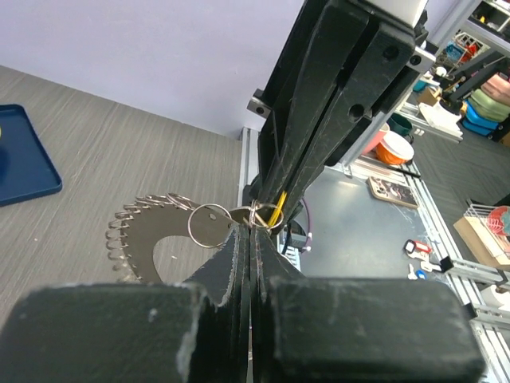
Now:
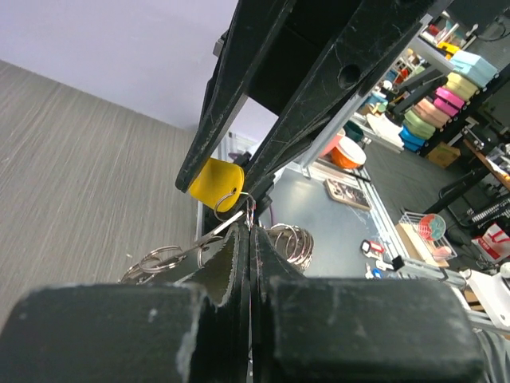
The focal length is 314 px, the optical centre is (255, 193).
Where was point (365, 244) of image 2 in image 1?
[409, 244]
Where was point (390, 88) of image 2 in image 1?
[445, 74]
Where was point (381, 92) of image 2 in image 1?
[433, 80]
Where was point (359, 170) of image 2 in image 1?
[408, 165]
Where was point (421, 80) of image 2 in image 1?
[481, 63]
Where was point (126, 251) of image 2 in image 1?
[171, 253]
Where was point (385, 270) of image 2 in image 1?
[431, 272]
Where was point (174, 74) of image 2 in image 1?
[214, 85]
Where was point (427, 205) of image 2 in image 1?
[500, 195]
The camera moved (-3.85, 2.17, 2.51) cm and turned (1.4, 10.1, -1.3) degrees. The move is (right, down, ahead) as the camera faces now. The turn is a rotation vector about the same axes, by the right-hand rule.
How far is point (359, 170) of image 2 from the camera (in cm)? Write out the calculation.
Same point in image 1: (408, 165)
Lens distortion: small
Without the rotation = (408, 165) rotated by (-1.4, -10.1, 1.3) degrees = (345, 177)
Shift in x = 345 - 359 = -14 px
Pixels from centre = 345 - 255 = 90 px
Depth = (focal length * move right - pixels from centre * move ahead) / shift = (314 * (-3.85) - 90 * 2.51) / (-14) = (-1208.9 - 225.9) / (-14) = -1434.8 / (-14) = 102.5 cm
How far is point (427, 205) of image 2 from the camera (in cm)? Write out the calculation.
Same point in image 1: (500, 195)
Lens distortion: small
Without the rotation = (500, 195) rotated by (-1.4, -10.1, 1.3) degrees = (421, 206)
Shift in x = 421 - 427 = -6 px, too small to triangulate
Depth by eye: about 341.2 cm
